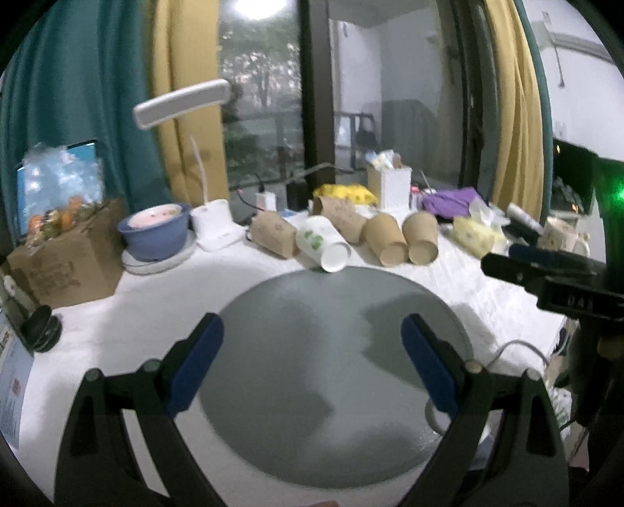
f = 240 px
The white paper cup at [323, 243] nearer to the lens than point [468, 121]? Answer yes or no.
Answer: Yes
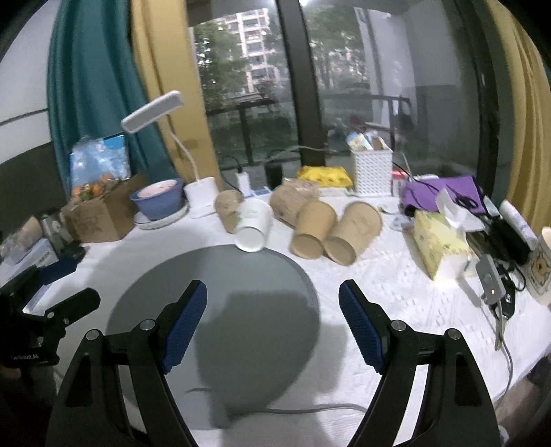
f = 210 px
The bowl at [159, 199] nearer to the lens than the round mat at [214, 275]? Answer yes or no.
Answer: No
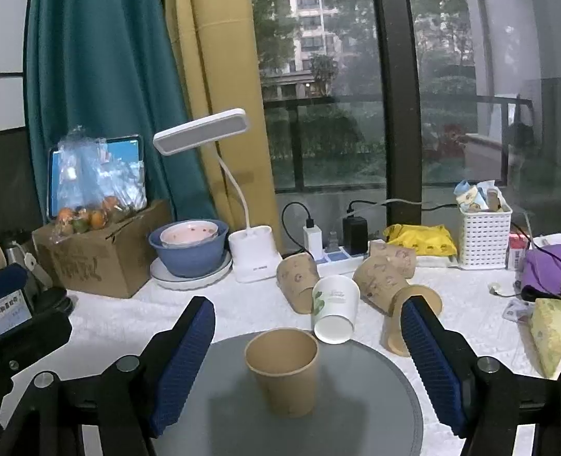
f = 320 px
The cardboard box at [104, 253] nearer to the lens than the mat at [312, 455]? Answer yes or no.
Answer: No
